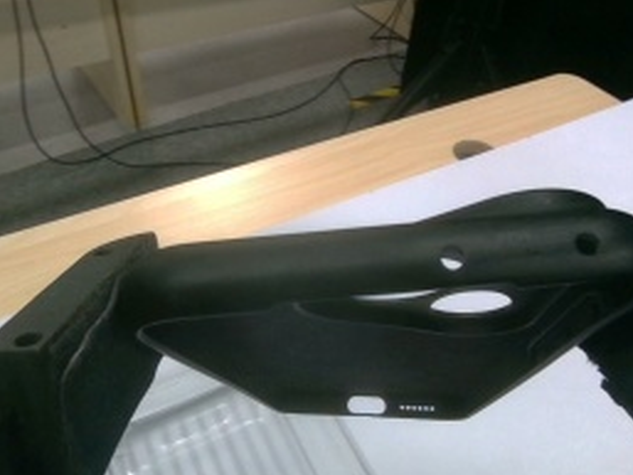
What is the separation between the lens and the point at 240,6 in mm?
1550

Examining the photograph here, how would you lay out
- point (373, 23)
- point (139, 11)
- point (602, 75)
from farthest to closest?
point (373, 23) → point (139, 11) → point (602, 75)

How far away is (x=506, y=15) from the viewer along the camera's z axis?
146.1 cm

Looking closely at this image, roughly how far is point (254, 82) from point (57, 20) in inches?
29.41

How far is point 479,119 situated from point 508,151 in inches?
3.48

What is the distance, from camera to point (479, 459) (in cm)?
31.0

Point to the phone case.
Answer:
[390, 313]

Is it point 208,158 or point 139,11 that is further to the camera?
point 208,158

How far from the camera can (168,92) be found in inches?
71.12

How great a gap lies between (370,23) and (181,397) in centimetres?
225.4

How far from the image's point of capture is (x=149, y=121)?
1.650 meters

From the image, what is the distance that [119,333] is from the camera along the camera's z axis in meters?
0.082

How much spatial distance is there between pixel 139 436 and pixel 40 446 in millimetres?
259

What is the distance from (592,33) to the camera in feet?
3.978

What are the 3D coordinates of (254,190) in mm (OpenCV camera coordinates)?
(-56, -42, 485)

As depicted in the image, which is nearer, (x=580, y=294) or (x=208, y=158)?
(x=580, y=294)

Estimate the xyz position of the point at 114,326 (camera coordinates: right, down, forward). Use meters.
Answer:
(-0.030, 0.013, 0.080)

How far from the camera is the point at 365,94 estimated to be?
192.9 centimetres
